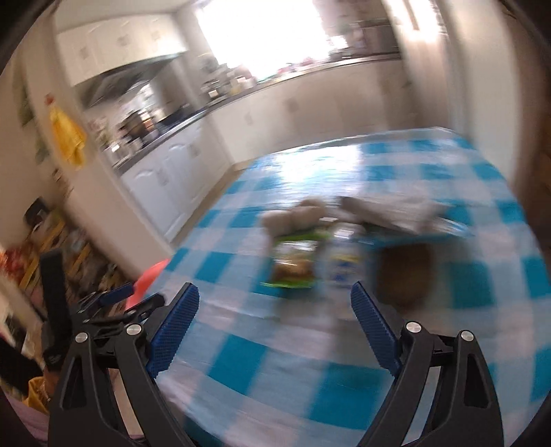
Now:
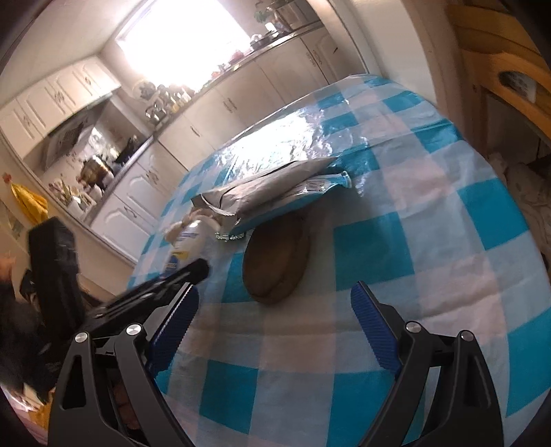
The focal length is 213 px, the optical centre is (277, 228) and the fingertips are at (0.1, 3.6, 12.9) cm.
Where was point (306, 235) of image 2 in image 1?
[431, 263]
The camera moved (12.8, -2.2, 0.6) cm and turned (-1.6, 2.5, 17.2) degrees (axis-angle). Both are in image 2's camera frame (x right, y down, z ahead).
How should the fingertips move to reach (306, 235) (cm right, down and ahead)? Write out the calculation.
Same point in image 1: (431, 263)
Lens distortion: too large to triangulate
Depth ≈ 17.7 cm
Right of the camera = (x - centre x) × depth / focal length = (306 - 277) × 17.7 / 213 = 2.4 cm
Down from the camera = (y - centre y) × depth / focal length = (235 - 228) × 17.7 / 213 = 0.6 cm
Offset = (right, down, depth) - fingertips = (2.4, 0.6, 17.7) - (0.1, 3.6, 12.9) = (2.3, -3.0, 4.8) cm
Would closing now pinch that exact spot? no
